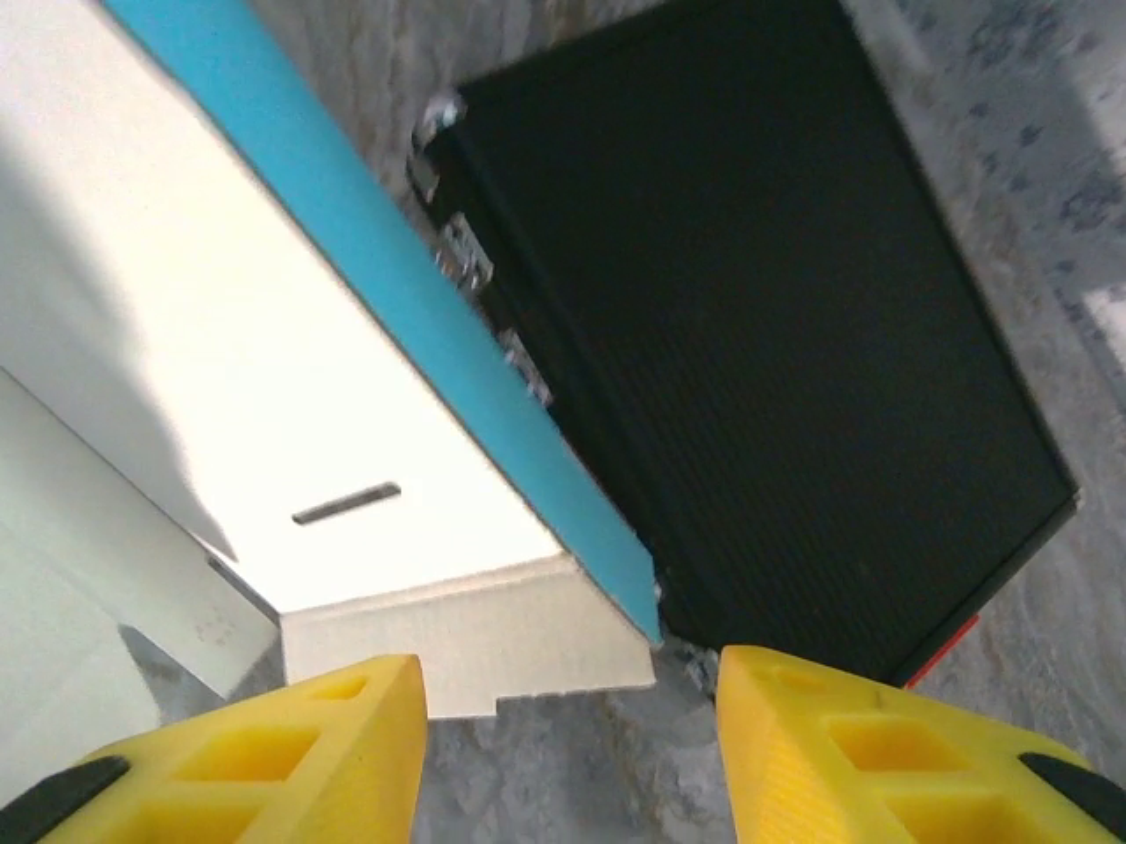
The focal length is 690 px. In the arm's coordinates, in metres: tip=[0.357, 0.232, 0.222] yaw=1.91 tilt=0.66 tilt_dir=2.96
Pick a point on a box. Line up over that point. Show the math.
Box: pixel (458, 633)
Spot straight below the gripper: (458, 610)
Offset right in the image ≈ 0.000 m
Offset up in the image ≈ -0.006 m
Image right, in the arm's axes = (cos(yaw), sin(yaw)) = (cos(1.91), sin(1.91)) = (-0.333, 0.943)
Image up, in the arm's axes = (-sin(yaw), cos(yaw)) = (-0.943, -0.333)
Move = offset right × image right + offset up × image up = 0.000 × (-0.333, 0.943) + (-0.006) × (-0.943, -0.333) = (0.006, 0.002) m
Target = tip + move = (0.357, 0.232) + (0.006, 0.002) = (0.363, 0.234) m
Distance to move = √(0.006² + 0.002²) = 0.006 m
Lined up before moving (within 0.02 m)? 0.006 < 0.02, so yes
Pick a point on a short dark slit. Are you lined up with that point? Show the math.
Short dark slit: pixel (347, 505)
Spot straight below the gripper: (458, 610)
Offset right in the image ≈ -0.026 m
Offset up in the image ≈ 0.025 m
Image right, in the arm's axes = (cos(yaw), sin(yaw)) = (cos(1.91), sin(1.91)) = (-0.333, 0.943)
Image up, in the arm's axes = (-sin(yaw), cos(yaw)) = (-0.943, -0.333)
Move = offset right × image right + offset up × image up = -0.026 × (-0.333, 0.943) + 0.025 × (-0.943, -0.333) = (-0.015, -0.033) m
Target = tip + move = (0.357, 0.232) + (-0.015, -0.033) = (0.342, 0.199) m
Distance to move = √((-0.015)² + (-0.033)²) = 0.036 m
Lined up (within 0.02 m)? 0.036 ≥ 0.02, so no
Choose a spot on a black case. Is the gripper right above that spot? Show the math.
Black case: pixel (757, 299)
Spot straight below the gripper: (458, 610)
Offset right in the image ≈ 0.132 m
Offset up in the image ≈ 0.105 m
Image right, in the arm's axes = (cos(yaw), sin(yaw)) = (cos(1.91), sin(1.91)) = (-0.333, 0.943)
Image up, in the arm's axes = (-sin(yaw), cos(yaw)) = (-0.943, -0.333)
Move = offset right × image right + offset up × image up = 0.132 × (-0.333, 0.943) + 0.105 × (-0.943, -0.333) = (-0.143, 0.090) m
Target = tip + move = (0.357, 0.232) + (-0.143, 0.090) = (0.214, 0.322) m
Distance to move = √((-0.143)² + 0.090²) = 0.169 m
Lined up (within 0.02 m)? 0.169 ≥ 0.02, so no
